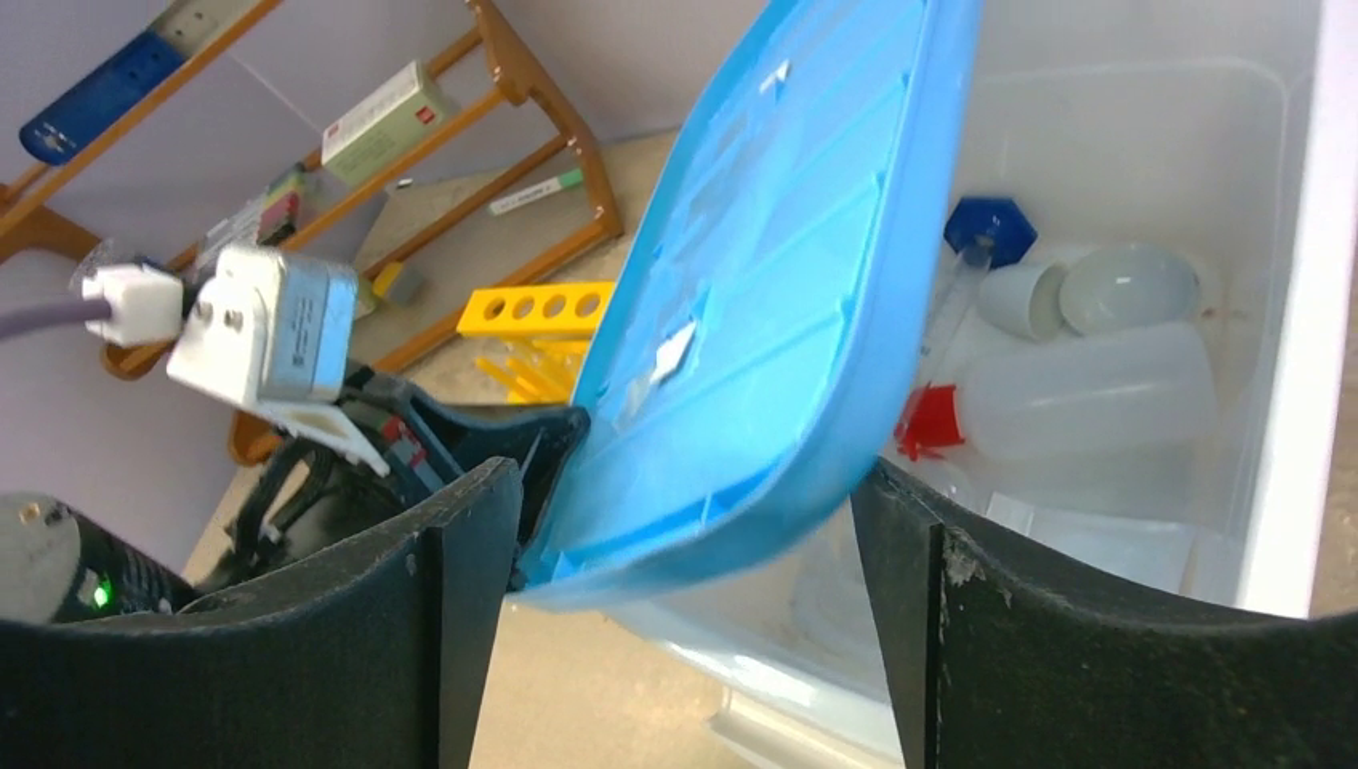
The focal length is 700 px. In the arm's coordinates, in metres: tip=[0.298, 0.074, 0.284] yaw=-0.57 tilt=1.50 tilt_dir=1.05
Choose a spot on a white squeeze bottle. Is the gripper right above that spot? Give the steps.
White squeeze bottle: at (1096, 393)
Going straight down, the gripper lands at: (727, 503)
Error right in the picture: about 0.105 m
Error up in the picture: about 0.120 m
Picture right, in the arm's axes = (cos(yaw), sin(yaw)) = (cos(-0.57), sin(-0.57)) = (0.842, -0.540)
Picture up, in the arm's axes = (-sin(yaw), cos(yaw)) = (0.540, 0.842)
Move = error right * picture right + error up * picture up = 0.105 * (0.842, -0.540) + 0.120 * (0.540, 0.842) = (0.153, 0.044) m
New position = tip + move = (0.298, 0.074) + (0.153, 0.044) = (0.451, 0.118) m
Length of the move = sqrt(0.153^2 + 0.044^2) = 0.159 m
Lined up (within 0.02 m)? 0.159 >= 0.02, so no
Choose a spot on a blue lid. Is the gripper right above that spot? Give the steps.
Blue lid: at (742, 385)
Going straight down, the gripper lands at: (727, 503)
Error right in the picture: about 0.001 m
Error up in the picture: about 0.039 m
Picture right, in the arm's axes = (cos(yaw), sin(yaw)) = (cos(-0.57), sin(-0.57)) = (0.842, -0.540)
Picture up, in the arm's axes = (-sin(yaw), cos(yaw)) = (0.540, 0.842)
Move = error right * picture right + error up * picture up = 0.001 * (0.842, -0.540) + 0.039 * (0.540, 0.842) = (0.022, 0.032) m
New position = tip + move = (0.298, 0.074) + (0.022, 0.032) = (0.320, 0.106) m
Length of the move = sqrt(0.022^2 + 0.032^2) = 0.039 m
Lined up (within 0.02 m)? 0.039 >= 0.02, so no
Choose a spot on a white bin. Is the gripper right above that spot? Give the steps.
White bin: at (1161, 112)
Going straight down, the gripper lands at: (727, 503)
Error right in the picture: about 0.164 m
Error up in the picture: about 0.213 m
Picture right, in the arm's axes = (cos(yaw), sin(yaw)) = (cos(-0.57), sin(-0.57)) = (0.842, -0.540)
Picture up, in the arm's axes = (-sin(yaw), cos(yaw)) = (0.540, 0.842)
Move = error right * picture right + error up * picture up = 0.164 * (0.842, -0.540) + 0.213 * (0.540, 0.842) = (0.253, 0.091) m
New position = tip + move = (0.298, 0.074) + (0.253, 0.091) = (0.551, 0.165) m
Length of the move = sqrt(0.253^2 + 0.091^2) = 0.269 m
Lined up (within 0.02 m)? 0.269 >= 0.02, so no
